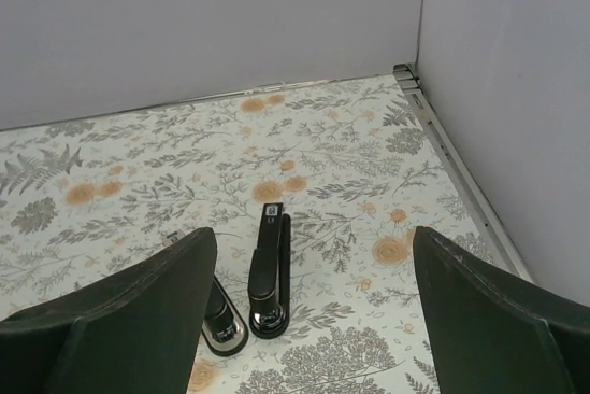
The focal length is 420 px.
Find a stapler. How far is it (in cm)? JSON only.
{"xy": [270, 266], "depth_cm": 42.1}
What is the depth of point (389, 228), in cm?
51.3
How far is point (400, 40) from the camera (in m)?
0.74
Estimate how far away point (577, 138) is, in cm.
38.3
